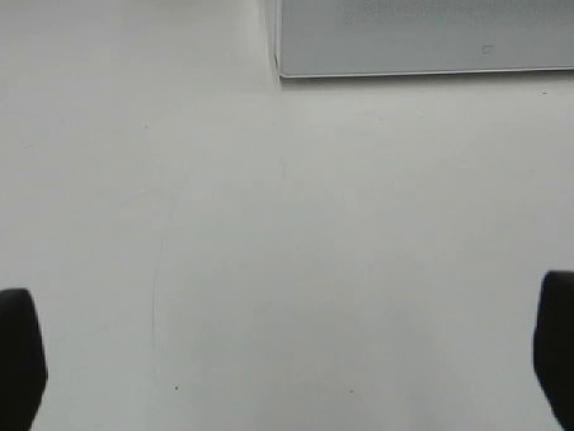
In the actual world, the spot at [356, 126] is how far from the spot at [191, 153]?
About 0.135 meters
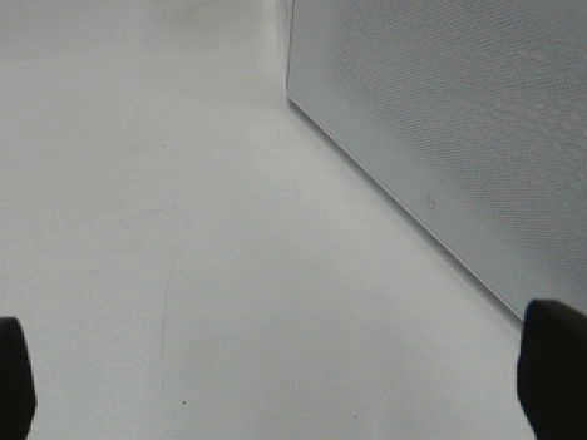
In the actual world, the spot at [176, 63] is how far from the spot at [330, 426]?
About 0.374 meters
